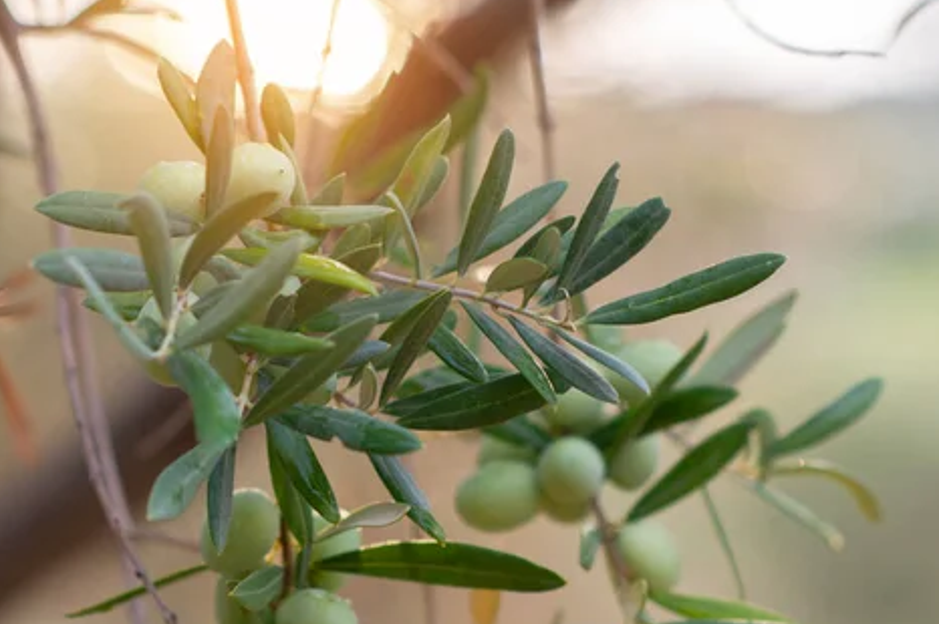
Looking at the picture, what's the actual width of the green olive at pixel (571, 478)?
15 mm
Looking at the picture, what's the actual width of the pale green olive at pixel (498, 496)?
17 mm
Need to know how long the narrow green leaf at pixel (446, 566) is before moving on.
51 mm
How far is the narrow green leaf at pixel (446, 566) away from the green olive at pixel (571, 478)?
68 mm
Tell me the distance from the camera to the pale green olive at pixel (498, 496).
466 mm
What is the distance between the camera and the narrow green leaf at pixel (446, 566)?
399 mm
